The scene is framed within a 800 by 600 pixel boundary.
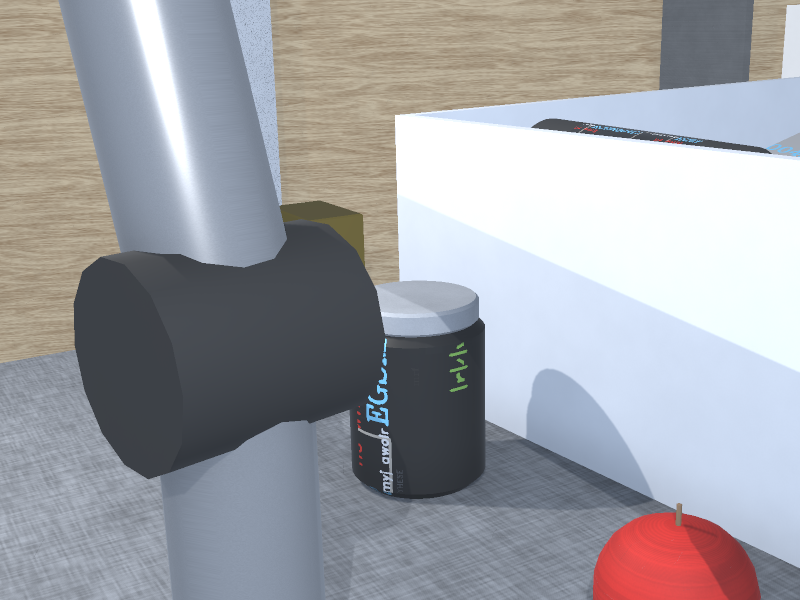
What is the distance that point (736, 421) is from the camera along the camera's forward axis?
0.57 m

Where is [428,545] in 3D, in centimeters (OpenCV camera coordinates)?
(1.6, 14.2, 58.4)

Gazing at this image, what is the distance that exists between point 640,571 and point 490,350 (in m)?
0.31

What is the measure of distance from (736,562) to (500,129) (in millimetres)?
345

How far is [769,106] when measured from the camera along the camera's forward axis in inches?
40.85

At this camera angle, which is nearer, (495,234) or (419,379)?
(419,379)

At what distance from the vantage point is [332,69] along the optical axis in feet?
11.15

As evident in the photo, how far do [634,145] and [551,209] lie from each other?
0.276ft

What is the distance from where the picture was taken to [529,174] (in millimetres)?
672

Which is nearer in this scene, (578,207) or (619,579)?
(619,579)

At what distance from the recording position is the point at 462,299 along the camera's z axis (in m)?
0.63

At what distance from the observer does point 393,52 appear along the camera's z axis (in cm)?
340.7

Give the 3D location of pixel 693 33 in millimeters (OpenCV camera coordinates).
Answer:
(969, -880, 3336)

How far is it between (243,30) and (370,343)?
8.061 ft

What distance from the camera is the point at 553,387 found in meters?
0.69

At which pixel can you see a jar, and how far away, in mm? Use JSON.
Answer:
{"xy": [424, 394], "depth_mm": 615}

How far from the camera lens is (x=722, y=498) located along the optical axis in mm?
586
